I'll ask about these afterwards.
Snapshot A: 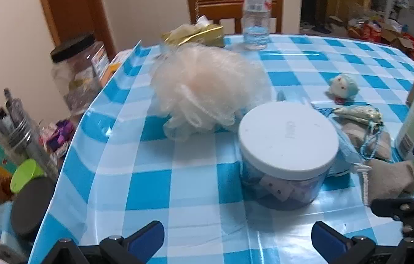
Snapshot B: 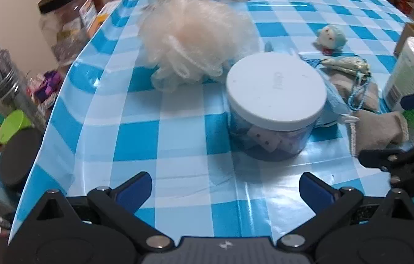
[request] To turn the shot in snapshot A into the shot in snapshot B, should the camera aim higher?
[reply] no
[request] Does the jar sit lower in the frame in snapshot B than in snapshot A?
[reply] no
